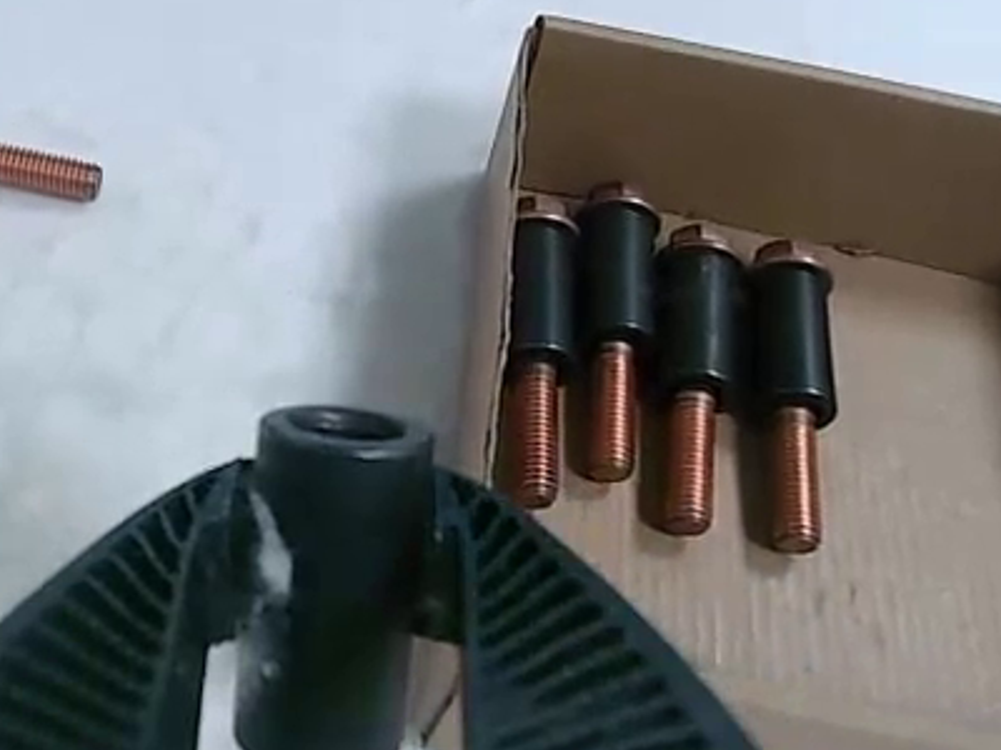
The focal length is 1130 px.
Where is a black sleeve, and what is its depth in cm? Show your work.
Position in the image: (326, 598)
Opposite edges: (251, 584), (415, 602)
Span in the image = √((415 − 251)² + (602 − 584)²) = 165 px
Real span ≈ 1.9 cm
Distance = focal length × real span ÷ span in the image = 1130 × 1.9 ÷ 165 = 13.0 cm
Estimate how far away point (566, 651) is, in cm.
9.9
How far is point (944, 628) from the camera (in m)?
0.228
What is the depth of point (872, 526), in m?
0.240
